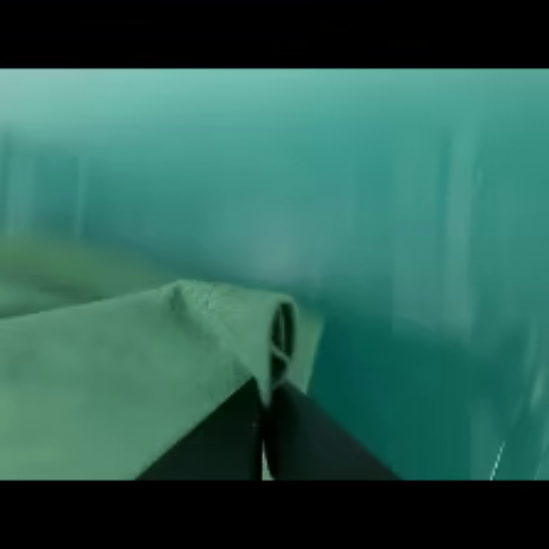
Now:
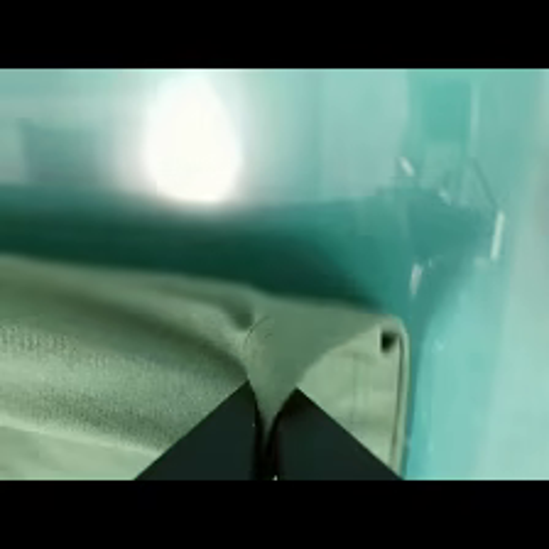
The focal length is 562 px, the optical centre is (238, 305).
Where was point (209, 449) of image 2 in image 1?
on the gripper
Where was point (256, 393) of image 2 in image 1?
on the gripper
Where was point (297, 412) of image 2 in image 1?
on the gripper
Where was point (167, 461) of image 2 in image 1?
on the gripper
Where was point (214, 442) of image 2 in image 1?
on the gripper
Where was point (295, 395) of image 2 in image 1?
on the gripper
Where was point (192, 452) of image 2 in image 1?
on the gripper
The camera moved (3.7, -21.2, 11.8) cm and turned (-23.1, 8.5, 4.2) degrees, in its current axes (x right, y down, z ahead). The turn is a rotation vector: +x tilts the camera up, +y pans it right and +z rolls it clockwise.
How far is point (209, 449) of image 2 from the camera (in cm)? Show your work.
In image 1: it moves with the camera, so can't triangulate
Depth by eye ~ 11.7 cm
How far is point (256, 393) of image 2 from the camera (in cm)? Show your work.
In image 1: it moves with the camera, so can't triangulate
Depth by eye ~ 15.1 cm
